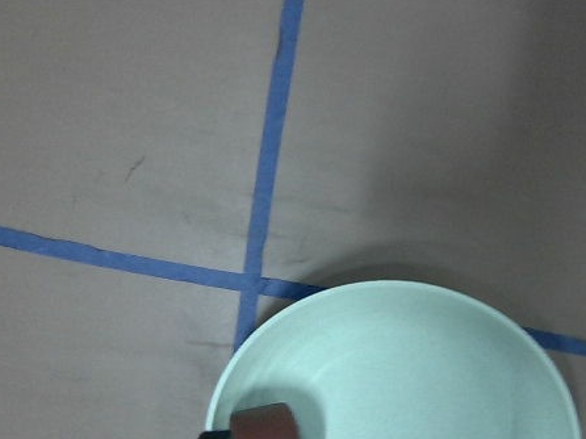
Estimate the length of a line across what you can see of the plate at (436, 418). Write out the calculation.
Actual size: about 18.9 cm
Opposite edges: (209, 409), (574, 409)
Size in the image = 574 - 209 = 365 px
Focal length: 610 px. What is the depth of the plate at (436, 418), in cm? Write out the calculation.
Depth = focal length * actual size / size in the image = 610 * 18.9 / 365 = 31.6 cm
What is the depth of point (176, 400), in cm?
34.6
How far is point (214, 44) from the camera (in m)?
0.307
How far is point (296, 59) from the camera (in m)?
0.307
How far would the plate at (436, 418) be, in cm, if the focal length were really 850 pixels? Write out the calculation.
Depth = focal length * actual size / size in the image = 850 * 18.9 / 365 = 44.0 cm
